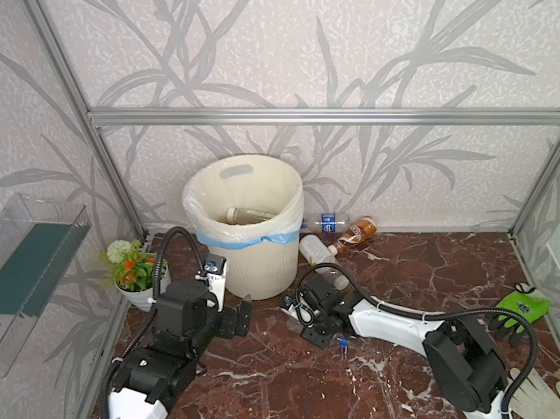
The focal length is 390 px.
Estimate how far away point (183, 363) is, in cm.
53.6
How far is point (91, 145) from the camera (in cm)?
100.4
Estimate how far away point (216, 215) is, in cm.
105.0
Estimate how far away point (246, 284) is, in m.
1.010
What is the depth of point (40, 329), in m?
0.835
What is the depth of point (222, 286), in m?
0.658
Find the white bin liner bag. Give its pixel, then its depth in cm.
(231, 202), 107.5 cm
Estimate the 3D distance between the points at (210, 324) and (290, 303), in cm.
28.2
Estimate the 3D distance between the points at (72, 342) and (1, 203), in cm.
36.3
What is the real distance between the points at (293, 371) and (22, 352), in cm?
53.7
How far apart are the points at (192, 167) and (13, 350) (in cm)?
65.4
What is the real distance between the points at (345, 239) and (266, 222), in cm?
38.0
